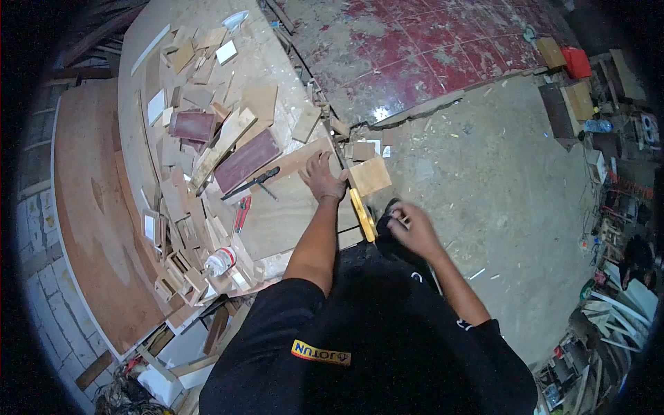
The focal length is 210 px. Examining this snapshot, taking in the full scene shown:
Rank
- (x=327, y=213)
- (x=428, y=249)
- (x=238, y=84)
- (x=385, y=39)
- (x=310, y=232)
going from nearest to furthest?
1. (x=428, y=249)
2. (x=310, y=232)
3. (x=327, y=213)
4. (x=238, y=84)
5. (x=385, y=39)

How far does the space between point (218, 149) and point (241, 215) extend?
0.252 meters

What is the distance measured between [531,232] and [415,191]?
47.50 inches

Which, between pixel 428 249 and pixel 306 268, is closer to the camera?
pixel 306 268

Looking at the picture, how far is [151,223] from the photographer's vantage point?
62.6cm

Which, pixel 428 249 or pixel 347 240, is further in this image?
pixel 347 240

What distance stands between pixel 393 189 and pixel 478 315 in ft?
3.513

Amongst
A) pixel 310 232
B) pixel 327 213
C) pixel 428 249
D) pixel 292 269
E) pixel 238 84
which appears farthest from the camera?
pixel 238 84

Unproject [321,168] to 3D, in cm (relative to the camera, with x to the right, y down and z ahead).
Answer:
(-6.2, -12.9, 58.4)

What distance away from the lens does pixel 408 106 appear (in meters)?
1.096

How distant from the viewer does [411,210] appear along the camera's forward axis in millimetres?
429

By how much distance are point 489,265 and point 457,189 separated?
30.33 inches

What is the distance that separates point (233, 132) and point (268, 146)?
13.5 cm

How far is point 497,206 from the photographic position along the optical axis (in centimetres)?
128.4

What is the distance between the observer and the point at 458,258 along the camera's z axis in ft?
4.638

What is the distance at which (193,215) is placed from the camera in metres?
0.704

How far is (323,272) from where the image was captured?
369 mm

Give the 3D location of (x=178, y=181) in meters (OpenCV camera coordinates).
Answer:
(-0.690, -0.138, 0.685)

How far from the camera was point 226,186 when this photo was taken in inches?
26.59

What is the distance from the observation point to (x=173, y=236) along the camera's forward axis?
0.744m

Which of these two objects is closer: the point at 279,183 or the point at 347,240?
the point at 279,183

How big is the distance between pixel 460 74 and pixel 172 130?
1530 mm

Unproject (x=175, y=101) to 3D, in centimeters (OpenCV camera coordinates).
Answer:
(-73.5, -49.3, 60.8)
